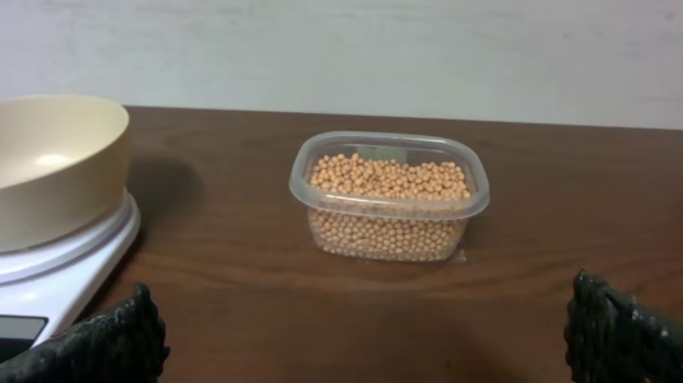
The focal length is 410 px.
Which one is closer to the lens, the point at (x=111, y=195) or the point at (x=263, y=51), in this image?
The point at (x=111, y=195).
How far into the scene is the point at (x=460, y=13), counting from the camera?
54.1cm.
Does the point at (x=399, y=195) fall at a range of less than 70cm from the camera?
Yes.
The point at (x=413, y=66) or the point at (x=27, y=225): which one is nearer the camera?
The point at (x=27, y=225).
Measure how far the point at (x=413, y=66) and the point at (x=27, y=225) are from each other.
47.8cm.
